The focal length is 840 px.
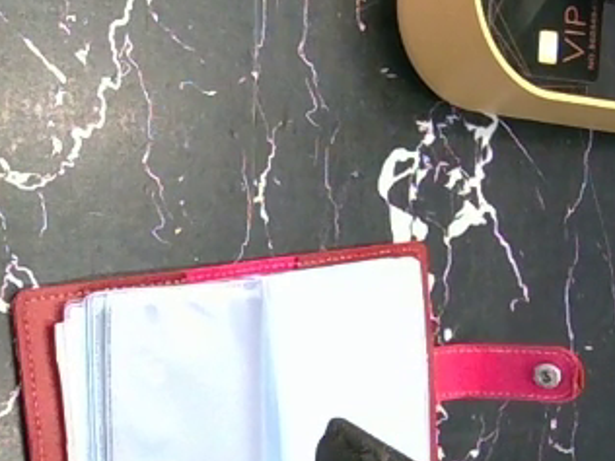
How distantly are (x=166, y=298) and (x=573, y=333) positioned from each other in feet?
0.652

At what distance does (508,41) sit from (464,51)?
0.098 feet

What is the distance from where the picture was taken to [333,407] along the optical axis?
0.297m

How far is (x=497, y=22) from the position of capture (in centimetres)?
31.7

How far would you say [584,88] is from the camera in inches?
13.39

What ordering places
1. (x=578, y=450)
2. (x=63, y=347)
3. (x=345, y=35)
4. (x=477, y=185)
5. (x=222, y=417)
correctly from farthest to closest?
(x=578, y=450) > (x=477, y=185) > (x=345, y=35) > (x=222, y=417) > (x=63, y=347)

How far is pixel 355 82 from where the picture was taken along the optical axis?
316mm

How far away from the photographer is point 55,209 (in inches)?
9.88

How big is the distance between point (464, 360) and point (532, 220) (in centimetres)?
6.6

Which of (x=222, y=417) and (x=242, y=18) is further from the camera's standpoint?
(x=242, y=18)

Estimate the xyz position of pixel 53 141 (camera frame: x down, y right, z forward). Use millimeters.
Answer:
(-28, -77, 251)

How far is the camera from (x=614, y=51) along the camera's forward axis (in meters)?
0.381

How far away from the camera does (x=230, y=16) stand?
28.7 centimetres

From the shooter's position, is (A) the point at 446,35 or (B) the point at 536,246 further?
(B) the point at 536,246

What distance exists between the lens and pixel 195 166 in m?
0.279

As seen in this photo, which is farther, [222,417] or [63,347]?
[222,417]

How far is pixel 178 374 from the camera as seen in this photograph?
260 mm

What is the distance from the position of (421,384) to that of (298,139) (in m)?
0.099

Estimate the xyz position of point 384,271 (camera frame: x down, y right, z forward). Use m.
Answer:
(0.015, 0.025, 0.309)

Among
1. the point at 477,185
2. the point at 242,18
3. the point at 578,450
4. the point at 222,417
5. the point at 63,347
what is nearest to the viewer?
the point at 63,347

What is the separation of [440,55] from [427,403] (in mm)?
122

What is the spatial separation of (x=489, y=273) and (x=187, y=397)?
0.146m

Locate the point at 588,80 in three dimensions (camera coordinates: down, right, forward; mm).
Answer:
(-52, 98, 341)
